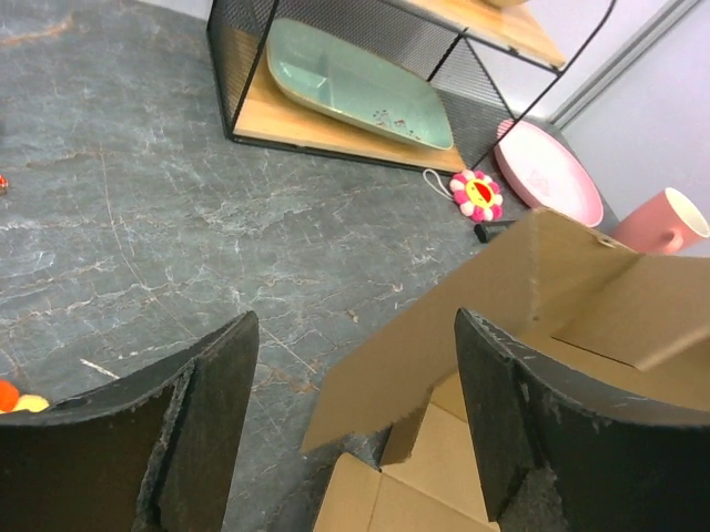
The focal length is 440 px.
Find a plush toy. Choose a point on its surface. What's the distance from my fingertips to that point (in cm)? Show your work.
Where the fingertips would meet: at (356, 321), depth ≈ 14.9 cm
Plush toy: at (477, 194), depth ≈ 50.5 cm
Forward = object depth - fingertip depth = 50.5 - 14.9 = 35.6 cm
Right of the fingertips ≈ 13.7 cm
Down from the fingertips ≈ -10.3 cm
Straight-line distance = √(forward² + right² + down²) = √(35.6² + 13.7² + (-10.3)²) = 39.5 cm
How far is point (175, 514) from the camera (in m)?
0.086
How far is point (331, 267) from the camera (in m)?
0.363
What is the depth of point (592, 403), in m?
0.075
